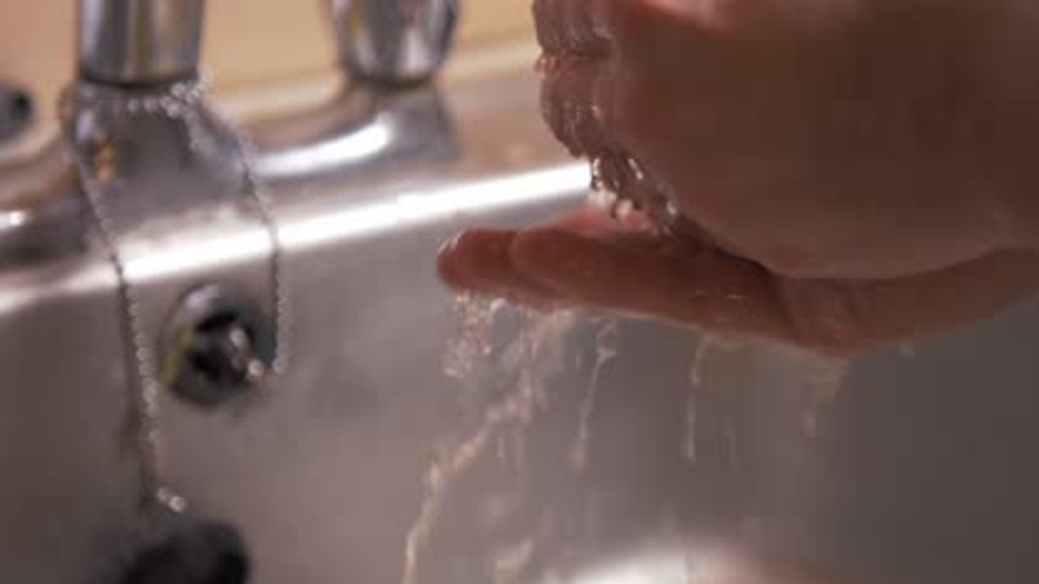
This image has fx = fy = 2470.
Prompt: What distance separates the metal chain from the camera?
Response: Around 756 millimeters.

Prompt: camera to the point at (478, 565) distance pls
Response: 875 millimeters, roughly.

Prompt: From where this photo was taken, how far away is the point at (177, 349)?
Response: Around 768 millimeters.

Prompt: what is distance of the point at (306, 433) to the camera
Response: Approximately 812 millimeters.

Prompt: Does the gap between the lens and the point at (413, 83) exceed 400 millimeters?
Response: yes

